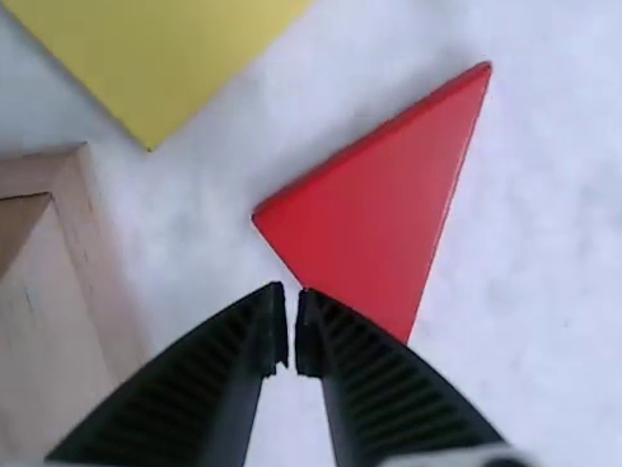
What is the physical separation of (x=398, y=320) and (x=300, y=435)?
5.4 centimetres

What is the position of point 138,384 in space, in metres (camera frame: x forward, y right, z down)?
(0.096, -0.029, 0.025)

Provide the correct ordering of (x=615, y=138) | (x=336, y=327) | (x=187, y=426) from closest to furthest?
(x=187, y=426), (x=336, y=327), (x=615, y=138)

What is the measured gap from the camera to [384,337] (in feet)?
0.37

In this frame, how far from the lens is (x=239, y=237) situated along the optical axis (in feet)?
0.53

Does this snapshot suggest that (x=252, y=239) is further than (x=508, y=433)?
No

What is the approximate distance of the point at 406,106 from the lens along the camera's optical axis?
0.14m

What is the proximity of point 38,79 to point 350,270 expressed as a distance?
9.4 cm

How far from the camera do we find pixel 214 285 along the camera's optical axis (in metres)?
0.17

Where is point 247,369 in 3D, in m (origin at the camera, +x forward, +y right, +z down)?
(0.106, -0.012, 0.025)

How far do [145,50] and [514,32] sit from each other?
0.09 m

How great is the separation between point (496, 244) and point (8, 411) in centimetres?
16.2

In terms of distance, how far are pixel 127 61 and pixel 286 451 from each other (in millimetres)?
130

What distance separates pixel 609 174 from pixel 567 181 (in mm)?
11

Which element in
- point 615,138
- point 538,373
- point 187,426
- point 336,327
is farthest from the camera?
point 538,373

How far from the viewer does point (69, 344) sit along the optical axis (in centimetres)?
17.7

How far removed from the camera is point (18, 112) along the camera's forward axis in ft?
0.49

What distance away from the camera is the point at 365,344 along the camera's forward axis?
110mm

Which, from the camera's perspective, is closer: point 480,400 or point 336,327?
point 336,327

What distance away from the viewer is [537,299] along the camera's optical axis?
0.16m

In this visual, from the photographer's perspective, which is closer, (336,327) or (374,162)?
(336,327)

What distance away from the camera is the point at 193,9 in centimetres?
12.8

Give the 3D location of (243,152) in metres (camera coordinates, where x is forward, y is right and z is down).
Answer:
(0.150, -0.018, -0.021)
